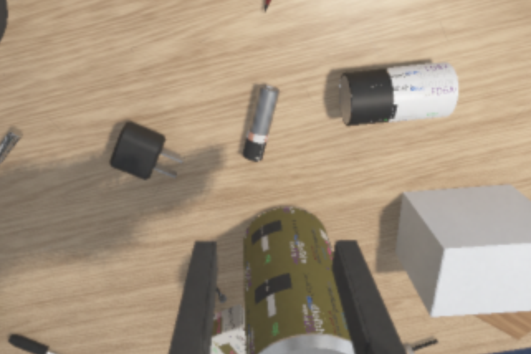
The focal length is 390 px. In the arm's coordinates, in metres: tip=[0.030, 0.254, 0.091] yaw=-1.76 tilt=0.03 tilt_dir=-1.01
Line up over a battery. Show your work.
Battery: at (260, 123)
Where the gripper would land: (258, 133)
Gap right in the image ≈ 0.001 m
Gap up in the image ≈ 0.007 m
Image right, in the arm's axes = (cos(yaw), sin(yaw)) = (cos(-1.76), sin(-1.76)) = (-0.188, -0.982)
Image up, in the arm's axes = (-sin(yaw), cos(yaw)) = (0.982, -0.188)
Move = gap right * image right + gap up * image up = 0.001 * (-0.188, -0.982) + 0.007 * (0.982, -0.188) = (0.007, -0.002) m
New position = tip + move = (0.030, 0.254) + (0.007, -0.002) = (0.037, 0.252) m
Distance to move = sqrt(0.007^2 + (-0.002)^2) = 0.007 m
Lined up before moving (within 0.02 m)? 0.007 < 0.02, so yes
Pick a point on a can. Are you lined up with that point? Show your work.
Can: at (295, 318)
Where the gripper would land: (258, 133)
Gap right in the image ≈ 0.014 m
Gap up in the image ≈ -0.064 m
Image right, in the arm's axes = (cos(yaw), sin(yaw)) = (cos(-1.76), sin(-1.76)) = (-0.188, -0.982)
Image up, in the arm's axes = (-sin(yaw), cos(yaw)) = (0.982, -0.188)
Move = gap right * image right + gap up * image up = 0.014 * (-0.188, -0.982) + (-0.064) * (0.982, -0.188) = (-0.065, -0.002) m
New position = tip + move = (0.030, 0.254) + (-0.065, -0.002) = (-0.035, 0.252) m
Distance to move = sqrt((-0.065)^2 + (-0.002)^2) = 0.065 m
Lined up (within 0.02 m)? 0.065 >= 0.02, so no
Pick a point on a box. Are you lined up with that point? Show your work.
Box: at (482, 250)
Where the gripper would land: (258, 133)
Gap right in the image ≈ 0.131 m
Gap up in the image ≈ -0.056 m
Image right, in the arm's axes = (cos(yaw), sin(yaw)) = (cos(-1.76), sin(-1.76)) = (-0.188, -0.982)
Image up, in the arm's axes = (-sin(yaw), cos(yaw)) = (0.982, -0.188)
Move = gap right * image right + gap up * image up = 0.131 * (-0.188, -0.982) + (-0.056) * (0.982, -0.188) = (-0.080, -0.118) m
New position = tip + move = (0.030, 0.254) + (-0.080, -0.118) = (-0.050, 0.136) m
Distance to move = sqrt((-0.080)^2 + (-0.118)^2) = 0.143 m
Lined up (within 0.02 m)? 0.143 >= 0.02, so no
